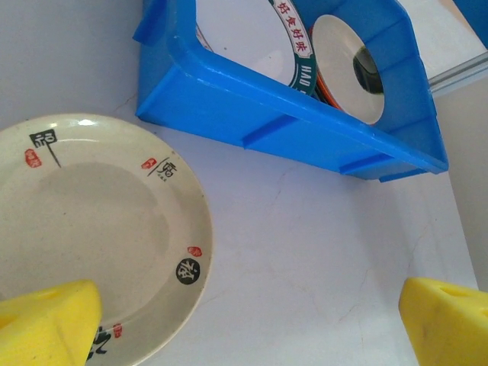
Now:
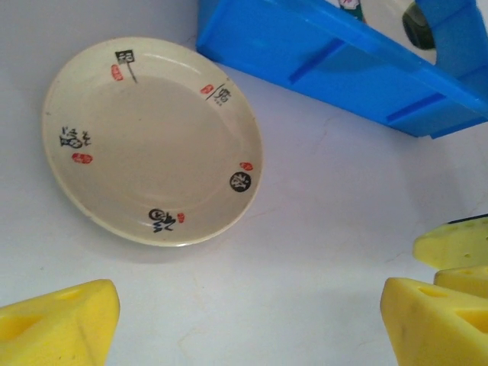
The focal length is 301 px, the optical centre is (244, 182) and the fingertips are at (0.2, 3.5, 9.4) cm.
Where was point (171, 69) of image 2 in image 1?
[104, 146]
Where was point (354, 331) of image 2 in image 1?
out of view
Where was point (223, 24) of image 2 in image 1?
[167, 98]
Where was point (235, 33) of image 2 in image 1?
[181, 105]
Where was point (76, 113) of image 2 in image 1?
out of view
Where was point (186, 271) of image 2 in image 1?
out of view
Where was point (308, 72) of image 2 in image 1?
[262, 138]
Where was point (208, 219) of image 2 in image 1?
[151, 327]
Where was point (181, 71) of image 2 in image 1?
[116, 146]
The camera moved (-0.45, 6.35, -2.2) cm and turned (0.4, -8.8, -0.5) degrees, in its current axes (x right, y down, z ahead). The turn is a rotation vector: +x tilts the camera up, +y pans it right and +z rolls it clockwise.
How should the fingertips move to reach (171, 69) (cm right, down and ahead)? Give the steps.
In image 1: (104, 146)
Lens distortion: small
With the camera's turn undone = (104, 146) rotated by (-0.4, 8.8, 0.5) degrees = (157, 149)
Disparity in y = 149 - 69 = 80 px
Pixels from centre = 149 - 182 = -33 px
Depth = (focal length * move down - pixels from centre * move ahead) / disparity = (301 * 6.35 - (-33) * (-2.2)) / 80 = (1911.35 - 72.6) / 80 = 1838.75 / 80 = 23.0 cm
Right of the camera = (x - centre x) * depth / focal length = (171 - 244) * 23.0 / 301 = -5.6 cm
Down from the camera = (y - centre y) * depth / focal length = (69 - 182) * 23.0 / 301 = -8.6 cm
From the fingertips = (right, down, depth) - fingertips = (-5.6, -8.6, 23.0) - (0.2, 3.5, 9.4) = (-5.8, -12.1, 13.6) cm
Is that point where the fingertips would close? no
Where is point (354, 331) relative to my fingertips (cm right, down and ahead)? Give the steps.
In image 1: out of view, so can't triangulate
Estimated depth: about 26.4 cm
Right of the camera: about 9.8 cm
Down from the camera: about 13.2 cm
From the fingertips = (right, down, depth) - fingertips = (9.8, 13.2, 26.4) - (0.2, 3.5, 9.4) = (9.6, 9.7, 17.0) cm
Is that point where the fingertips would close? no
